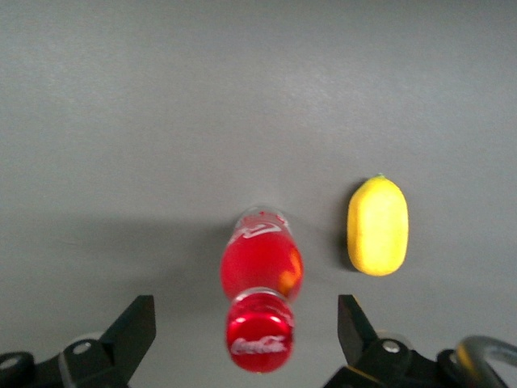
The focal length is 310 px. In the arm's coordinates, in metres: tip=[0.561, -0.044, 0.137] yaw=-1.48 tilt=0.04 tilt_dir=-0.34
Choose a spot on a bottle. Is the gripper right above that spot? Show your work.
Bottle: pixel (261, 263)
Where the gripper would land: (242, 301)
Gap right in the image ≈ 0.009 m
Gap up in the image ≈ 0.015 m
Image right, in the arm's axes = (cos(yaw), sin(yaw)) = (cos(-1.48), sin(-1.48)) = (0.091, -0.996)
Image up, in the arm's axes = (-sin(yaw), cos(yaw)) = (0.996, 0.091)
Move = gap right × image right + gap up × image up = 0.009 × (0.091, -0.996) + 0.015 × (0.996, 0.091) = (0.016, -0.008) m
New position = tip + move = (0.561, -0.044) + (0.016, -0.008) = (0.577, -0.052) m
Length of the move = √(0.016² + (-0.008)²) = 0.018 m
Lined up (within 0.02 m)? 0.018 < 0.02, so yes
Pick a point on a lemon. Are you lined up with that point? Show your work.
Lemon: pixel (377, 222)
Where the gripper would land: (242, 301)
Gap right in the image ≈ 0.106 m
Gap up in the image ≈ 0.018 m
Image right, in the arm's axes = (cos(yaw), sin(yaw)) = (cos(-1.48), sin(-1.48)) = (0.091, -0.996)
Image up, in the arm's axes = (-sin(yaw), cos(yaw)) = (0.996, 0.091)
Move = gap right × image right + gap up × image up = 0.106 × (0.091, -0.996) + 0.018 × (0.996, 0.091) = (0.028, -0.104) m
New position = tip + move = (0.561, -0.044) + (0.028, -0.104) = (0.589, -0.148) m
Length of the move = √(0.028² + (-0.104)²) = 0.108 m
Lined up (within 0.02 m)? 0.108 ≥ 0.02, so no
